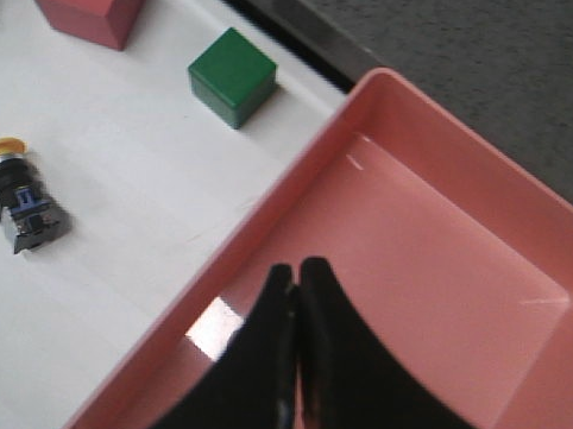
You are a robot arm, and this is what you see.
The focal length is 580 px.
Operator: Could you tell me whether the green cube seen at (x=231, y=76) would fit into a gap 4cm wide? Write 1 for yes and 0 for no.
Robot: 0
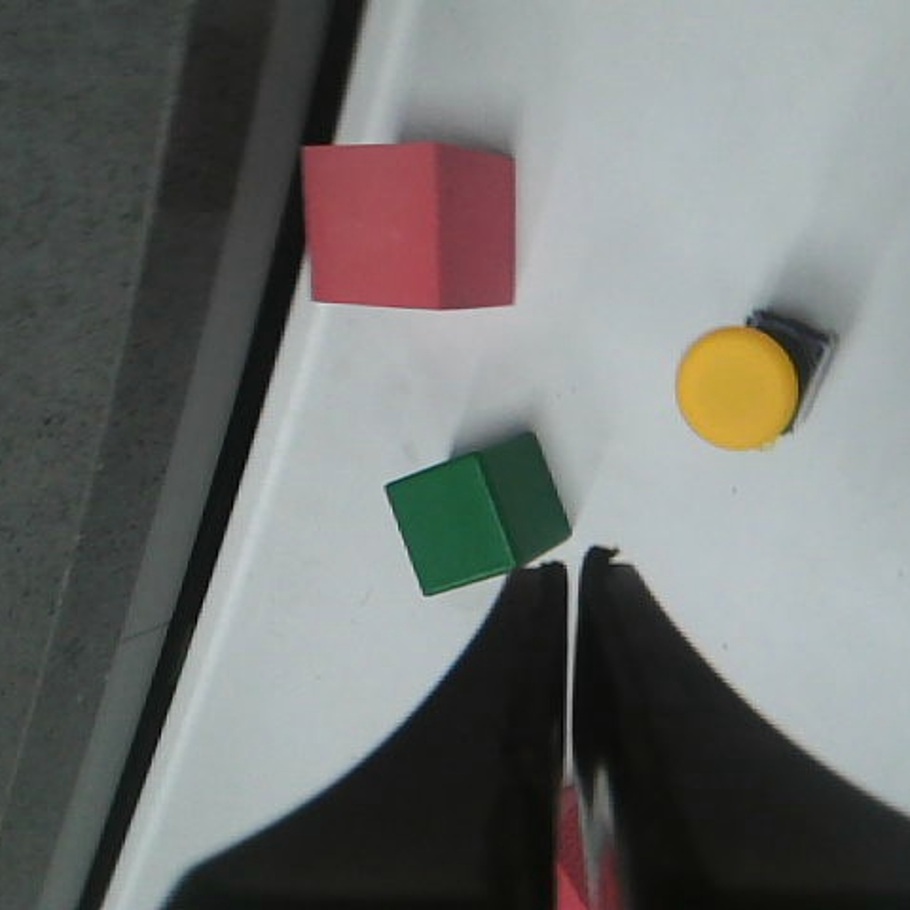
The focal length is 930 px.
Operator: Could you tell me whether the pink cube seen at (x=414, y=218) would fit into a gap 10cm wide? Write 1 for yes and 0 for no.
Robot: 1
